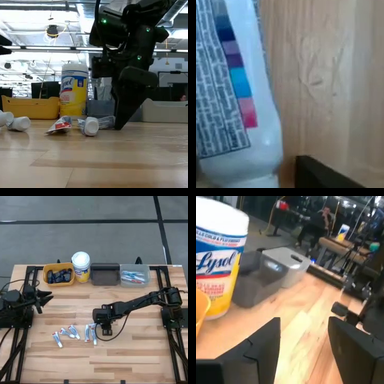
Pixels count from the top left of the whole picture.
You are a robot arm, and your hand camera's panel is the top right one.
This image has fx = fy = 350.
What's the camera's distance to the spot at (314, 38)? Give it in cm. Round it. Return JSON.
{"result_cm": 11}
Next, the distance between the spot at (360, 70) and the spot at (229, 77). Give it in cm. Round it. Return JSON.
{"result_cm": 4}
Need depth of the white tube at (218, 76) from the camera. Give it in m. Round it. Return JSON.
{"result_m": 0.09}
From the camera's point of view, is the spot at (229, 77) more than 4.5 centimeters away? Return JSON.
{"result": true}
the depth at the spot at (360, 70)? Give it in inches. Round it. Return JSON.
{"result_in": 4}
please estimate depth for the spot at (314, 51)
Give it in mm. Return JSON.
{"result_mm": 111}
